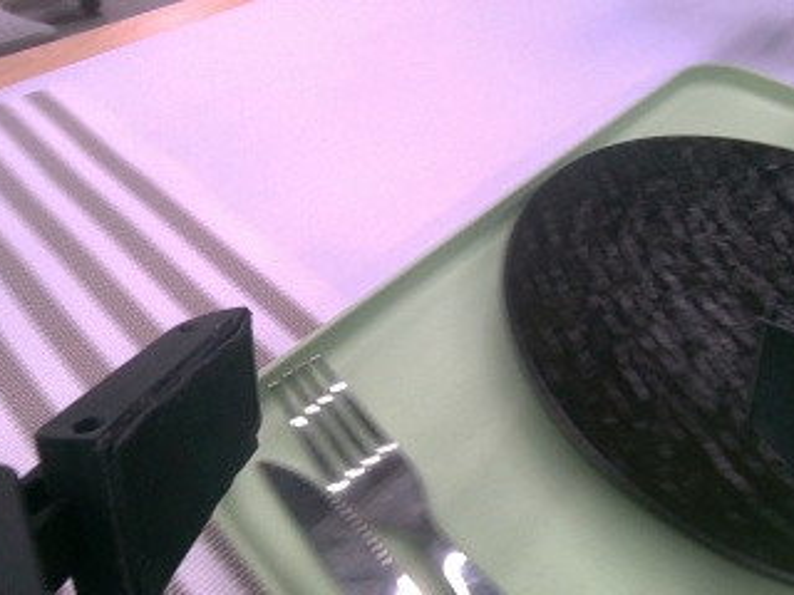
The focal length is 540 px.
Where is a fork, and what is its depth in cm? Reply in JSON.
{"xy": [361, 459], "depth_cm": 18.2}
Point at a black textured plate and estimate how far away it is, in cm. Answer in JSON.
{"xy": [686, 231], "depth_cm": 24.3}
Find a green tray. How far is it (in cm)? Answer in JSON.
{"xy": [539, 519], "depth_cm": 17.0}
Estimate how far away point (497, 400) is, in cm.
19.7
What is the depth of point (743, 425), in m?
0.184
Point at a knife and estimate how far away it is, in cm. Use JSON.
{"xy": [356, 559], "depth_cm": 16.1}
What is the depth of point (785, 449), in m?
0.084
